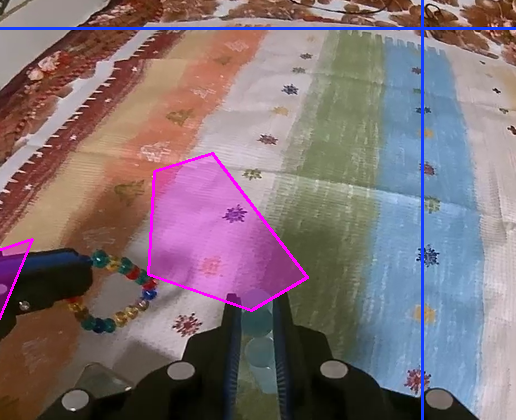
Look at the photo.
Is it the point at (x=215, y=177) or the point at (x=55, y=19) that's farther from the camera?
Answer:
It would be the point at (x=55, y=19).
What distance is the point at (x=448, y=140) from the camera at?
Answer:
The depth is 37.7 cm.
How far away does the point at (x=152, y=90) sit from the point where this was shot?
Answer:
I'd say 50.5 cm.
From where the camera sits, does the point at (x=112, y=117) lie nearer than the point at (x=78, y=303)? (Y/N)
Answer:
N
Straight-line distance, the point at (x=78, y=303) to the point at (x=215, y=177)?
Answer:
Roughly 23.8 cm.
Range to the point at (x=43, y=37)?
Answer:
I'd estimate 72.0 cm.
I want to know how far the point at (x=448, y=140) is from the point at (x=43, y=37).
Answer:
About 98.2 cm.
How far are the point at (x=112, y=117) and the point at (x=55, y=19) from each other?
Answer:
Somewhere around 60.6 cm.
